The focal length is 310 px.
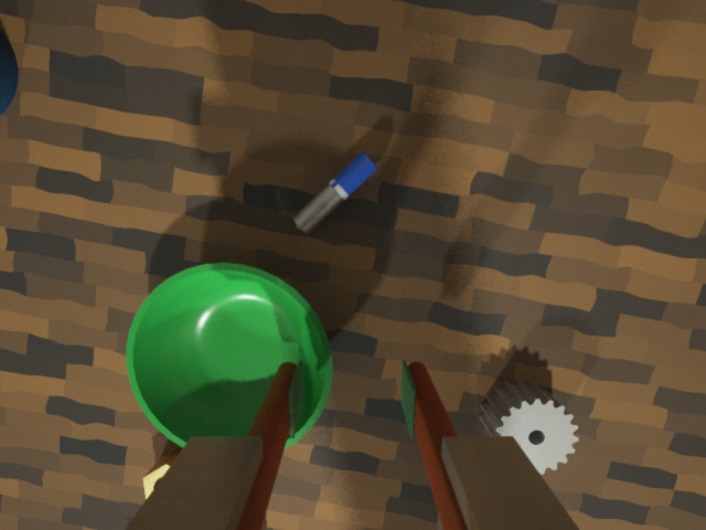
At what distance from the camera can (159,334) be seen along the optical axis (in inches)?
5.55

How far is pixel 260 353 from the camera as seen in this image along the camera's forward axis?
15.5 cm

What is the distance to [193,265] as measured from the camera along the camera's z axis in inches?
6.09

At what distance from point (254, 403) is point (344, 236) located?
9.5 centimetres

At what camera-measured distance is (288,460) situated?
0.549 ft

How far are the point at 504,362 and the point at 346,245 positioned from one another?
3.91 inches

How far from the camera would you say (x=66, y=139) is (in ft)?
0.49

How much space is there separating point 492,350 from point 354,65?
152 mm

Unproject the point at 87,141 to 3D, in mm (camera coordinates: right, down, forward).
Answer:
(-127, -59, 148)

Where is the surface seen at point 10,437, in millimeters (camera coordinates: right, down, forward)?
(-189, 95, 170)

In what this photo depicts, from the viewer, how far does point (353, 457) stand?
6.53 inches

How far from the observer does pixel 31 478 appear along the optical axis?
0.17 m

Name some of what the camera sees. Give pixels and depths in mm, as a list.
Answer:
- bowl (223,351): 156 mm
- gear (530,414): 140 mm
- battery (334,193): 138 mm

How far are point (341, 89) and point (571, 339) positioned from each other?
0.540 ft

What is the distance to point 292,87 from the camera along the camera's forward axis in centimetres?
14.2
